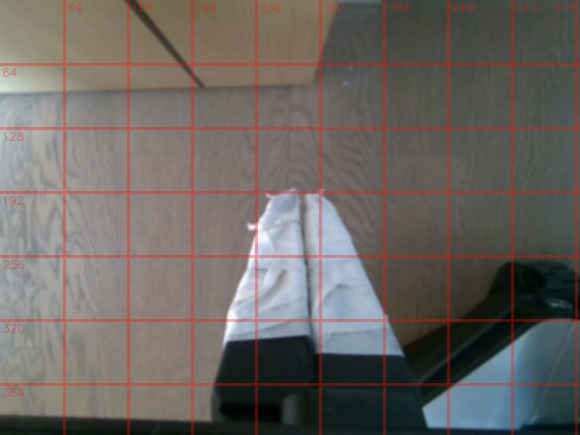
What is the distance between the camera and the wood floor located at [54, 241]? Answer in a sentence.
Measured from the camera, the wood floor located at [54, 241] is 58.1 centimeters away.

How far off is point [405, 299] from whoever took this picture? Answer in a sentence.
In camera coordinates, point [405, 299] has a depth of 60.7 centimeters.

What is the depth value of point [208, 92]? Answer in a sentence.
The distance from the camera to point [208, 92] is 56.8 centimeters.

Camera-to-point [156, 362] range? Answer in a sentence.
The scene depth at point [156, 362] is 60.4 centimeters.

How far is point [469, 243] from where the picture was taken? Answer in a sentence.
Relative to the camera, point [469, 243] sits at a depth of 60.3 centimeters.

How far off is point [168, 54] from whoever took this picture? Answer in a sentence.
From where the picture was taken, point [168, 54] is about 39.9 centimeters away.

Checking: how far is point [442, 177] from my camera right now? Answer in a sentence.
Seen from the camera, point [442, 177] lies at a depth of 59.3 centimeters.

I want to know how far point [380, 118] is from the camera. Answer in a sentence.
Looking through the camera, point [380, 118] is about 58.2 centimeters away.

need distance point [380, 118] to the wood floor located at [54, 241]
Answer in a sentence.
distance from point [380, 118] to the wood floor located at [54, 241] is roughly 53.0 centimeters

